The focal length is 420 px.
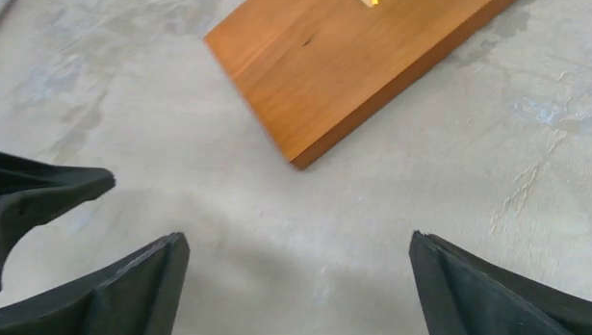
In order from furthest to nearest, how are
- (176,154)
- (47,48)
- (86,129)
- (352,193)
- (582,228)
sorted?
(47,48), (86,129), (176,154), (352,193), (582,228)

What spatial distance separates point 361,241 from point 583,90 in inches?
5.40

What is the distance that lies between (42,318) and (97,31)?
1.154ft

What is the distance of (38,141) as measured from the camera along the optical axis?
1.158 ft

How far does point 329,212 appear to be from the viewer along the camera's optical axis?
0.780ft

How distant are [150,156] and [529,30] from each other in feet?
0.835

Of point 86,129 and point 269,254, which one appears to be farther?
point 86,129

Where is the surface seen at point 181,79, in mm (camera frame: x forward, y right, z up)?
(312, -85, 66)

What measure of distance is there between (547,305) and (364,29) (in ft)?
0.639

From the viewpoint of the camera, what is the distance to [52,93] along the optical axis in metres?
0.365

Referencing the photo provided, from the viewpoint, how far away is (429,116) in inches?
9.14

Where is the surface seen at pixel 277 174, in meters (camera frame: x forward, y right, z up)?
(0.258, -0.011, -0.004)

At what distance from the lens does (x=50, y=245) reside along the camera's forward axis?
0.312 m

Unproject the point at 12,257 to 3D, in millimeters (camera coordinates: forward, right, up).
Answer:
(324, -218, -69)

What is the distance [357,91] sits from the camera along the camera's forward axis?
23.1 cm

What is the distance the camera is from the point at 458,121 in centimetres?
22.5

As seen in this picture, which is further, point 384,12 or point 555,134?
point 384,12

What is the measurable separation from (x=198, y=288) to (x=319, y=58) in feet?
0.512

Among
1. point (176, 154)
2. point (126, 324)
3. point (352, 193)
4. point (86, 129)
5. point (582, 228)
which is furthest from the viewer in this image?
point (86, 129)

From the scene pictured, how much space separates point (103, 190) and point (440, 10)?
0.682ft

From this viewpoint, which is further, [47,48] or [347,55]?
[47,48]

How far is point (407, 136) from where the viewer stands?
0.766 ft

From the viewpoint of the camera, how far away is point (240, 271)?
24.8 centimetres
